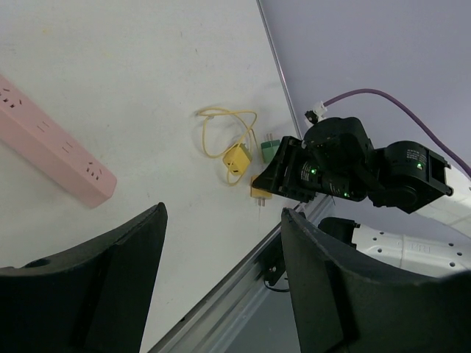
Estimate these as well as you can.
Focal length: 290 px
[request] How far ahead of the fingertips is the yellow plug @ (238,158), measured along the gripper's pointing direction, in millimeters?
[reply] 268
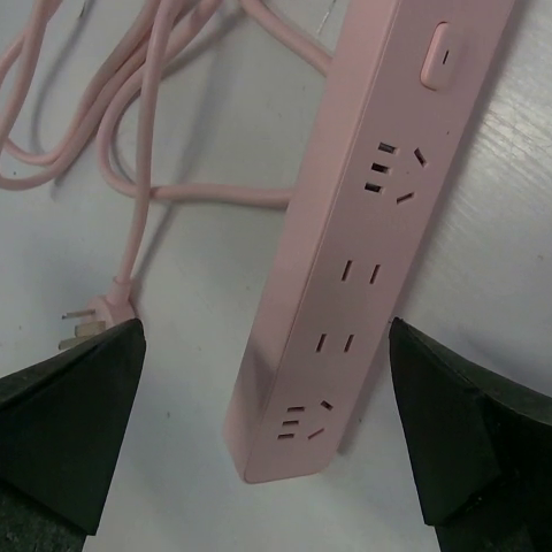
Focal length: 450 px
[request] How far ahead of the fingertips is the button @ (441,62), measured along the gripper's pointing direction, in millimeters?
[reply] 54
